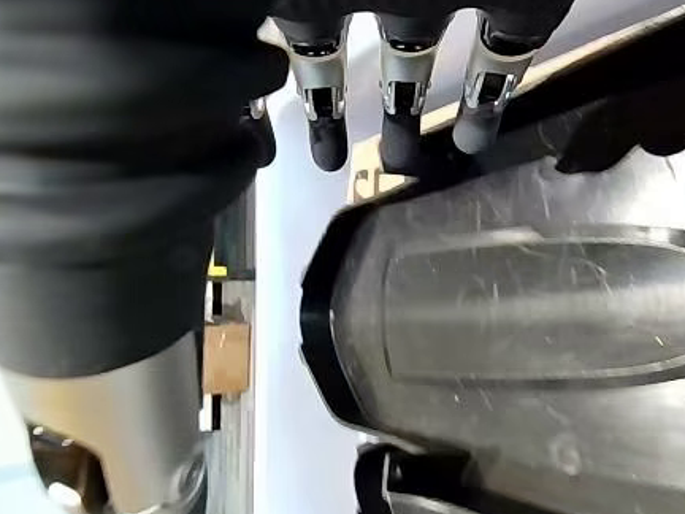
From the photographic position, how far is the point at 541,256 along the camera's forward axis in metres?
0.162

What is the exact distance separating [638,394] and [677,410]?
1.0 cm

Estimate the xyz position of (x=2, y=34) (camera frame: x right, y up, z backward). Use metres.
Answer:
(-0.030, 0.020, -0.046)

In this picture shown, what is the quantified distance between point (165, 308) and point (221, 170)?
0.067 ft

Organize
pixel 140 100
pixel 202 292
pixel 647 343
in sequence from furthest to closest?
pixel 647 343
pixel 202 292
pixel 140 100

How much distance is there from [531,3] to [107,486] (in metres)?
0.104

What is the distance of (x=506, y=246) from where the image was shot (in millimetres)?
173

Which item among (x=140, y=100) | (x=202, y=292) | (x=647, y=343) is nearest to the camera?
(x=140, y=100)

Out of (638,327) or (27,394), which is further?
(638,327)

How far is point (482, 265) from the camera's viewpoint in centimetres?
18.1

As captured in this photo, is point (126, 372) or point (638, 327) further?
point (638, 327)

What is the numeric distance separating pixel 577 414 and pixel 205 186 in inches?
5.65

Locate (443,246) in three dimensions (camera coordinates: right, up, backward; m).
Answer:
(0.041, 0.004, -0.198)

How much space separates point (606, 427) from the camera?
0.150 metres

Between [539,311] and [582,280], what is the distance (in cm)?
1.8

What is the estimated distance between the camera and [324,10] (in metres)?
0.078

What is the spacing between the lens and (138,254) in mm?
62

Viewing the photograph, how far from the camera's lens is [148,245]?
6.2 cm

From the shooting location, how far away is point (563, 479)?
160mm

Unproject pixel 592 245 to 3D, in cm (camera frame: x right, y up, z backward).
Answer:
(7.8, 0.4, -15.1)

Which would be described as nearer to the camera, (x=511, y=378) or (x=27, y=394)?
(x=27, y=394)

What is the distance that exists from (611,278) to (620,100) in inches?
2.12

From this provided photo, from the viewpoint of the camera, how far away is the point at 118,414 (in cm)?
7.6
